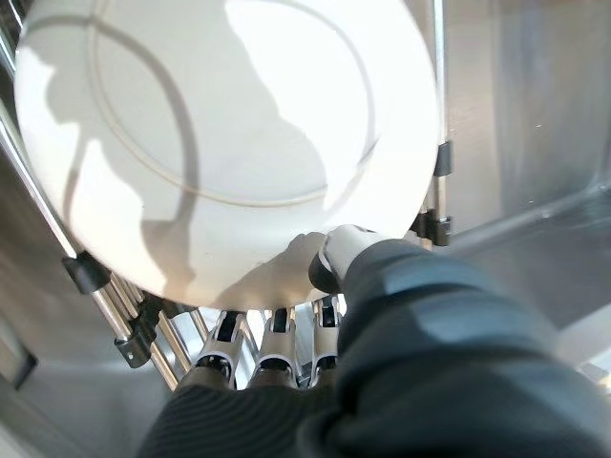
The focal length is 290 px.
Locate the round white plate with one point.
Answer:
[230, 135]

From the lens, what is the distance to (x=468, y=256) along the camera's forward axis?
16.36 inches
